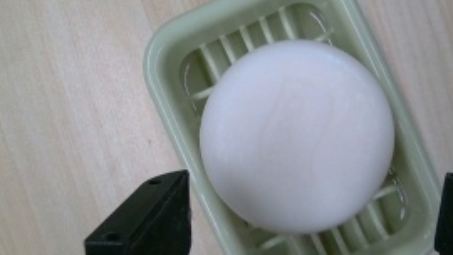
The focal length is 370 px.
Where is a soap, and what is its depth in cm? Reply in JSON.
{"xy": [297, 136], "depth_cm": 11.5}
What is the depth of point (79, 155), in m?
0.172
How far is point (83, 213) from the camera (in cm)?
17.3
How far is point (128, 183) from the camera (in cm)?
17.2
